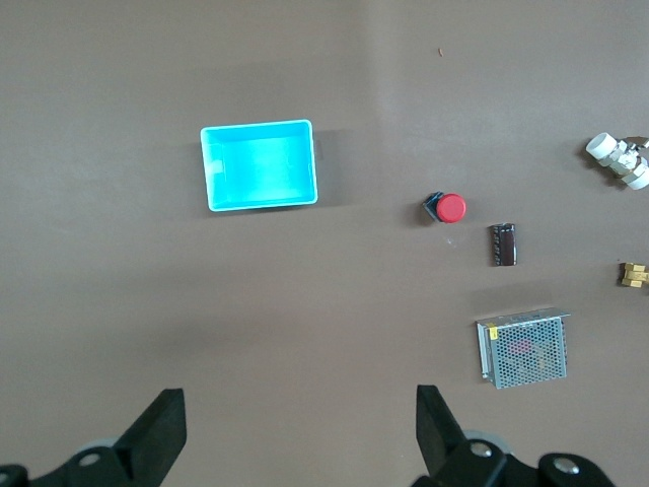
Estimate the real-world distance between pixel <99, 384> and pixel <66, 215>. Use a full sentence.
In the real scene, pixel <99, 384> and pixel <66, 215> are separated by 26.8 centimeters, point to point.

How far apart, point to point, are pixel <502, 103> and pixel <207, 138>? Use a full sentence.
The actual distance between pixel <502, 103> and pixel <207, 138> is close to 42.3 centimeters.

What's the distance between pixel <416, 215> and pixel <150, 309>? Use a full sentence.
Going straight from pixel <416, 215> to pixel <150, 309> covers 43.1 centimeters.

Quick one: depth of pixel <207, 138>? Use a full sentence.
Measured from the camera, pixel <207, 138> is 51.3 centimeters away.

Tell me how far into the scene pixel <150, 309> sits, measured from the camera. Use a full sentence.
Looking through the camera, pixel <150, 309> is about 60.3 centimeters away.

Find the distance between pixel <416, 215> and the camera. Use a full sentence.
Pixel <416, 215> has a depth from the camera of 59.1 centimeters.

